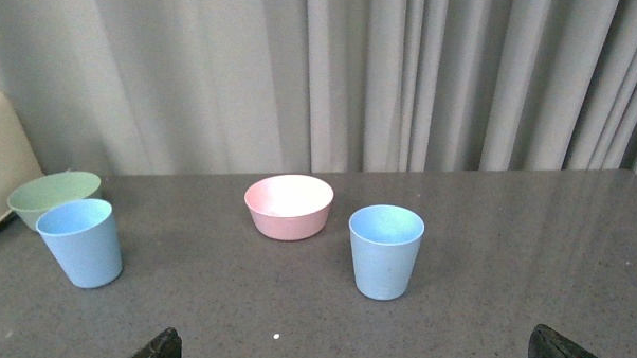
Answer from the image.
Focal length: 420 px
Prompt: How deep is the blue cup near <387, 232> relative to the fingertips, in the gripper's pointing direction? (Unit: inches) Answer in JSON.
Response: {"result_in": 13.6}

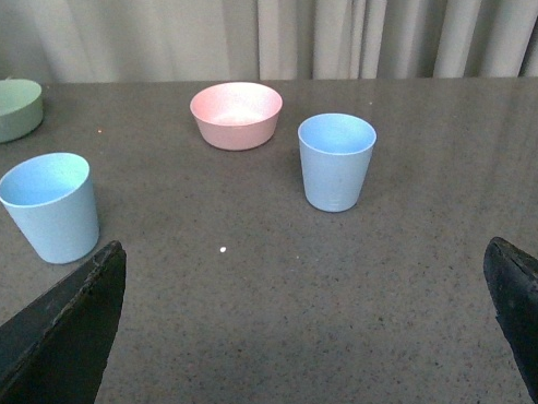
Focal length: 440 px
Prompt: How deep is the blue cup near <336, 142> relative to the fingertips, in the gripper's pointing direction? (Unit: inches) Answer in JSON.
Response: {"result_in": 13.5}

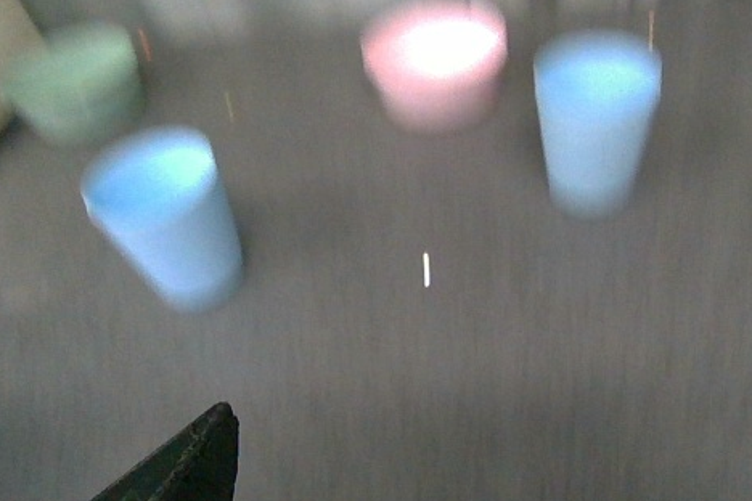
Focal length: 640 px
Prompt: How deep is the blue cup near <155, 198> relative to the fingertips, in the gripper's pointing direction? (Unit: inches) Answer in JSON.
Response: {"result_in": 11.6}

